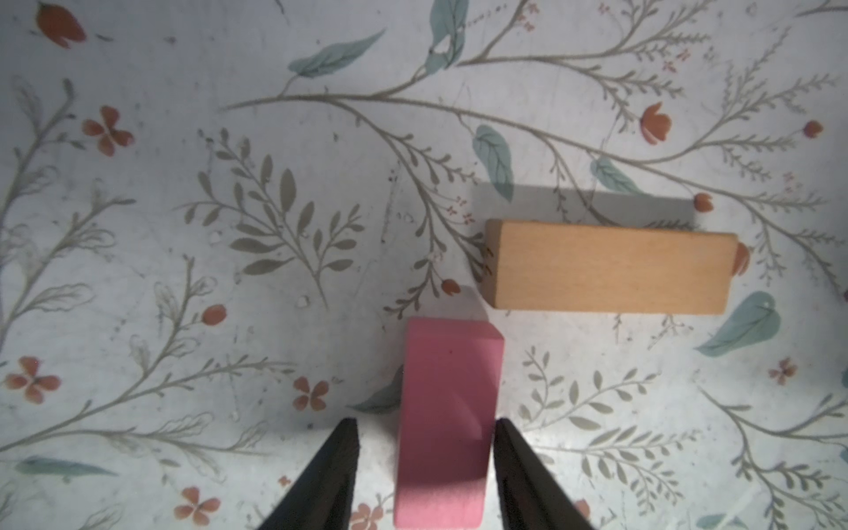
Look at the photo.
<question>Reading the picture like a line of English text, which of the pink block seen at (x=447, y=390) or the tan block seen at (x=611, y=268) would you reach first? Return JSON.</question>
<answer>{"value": "the pink block"}</answer>
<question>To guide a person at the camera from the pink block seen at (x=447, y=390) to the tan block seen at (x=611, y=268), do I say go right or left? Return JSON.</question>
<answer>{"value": "right"}</answer>
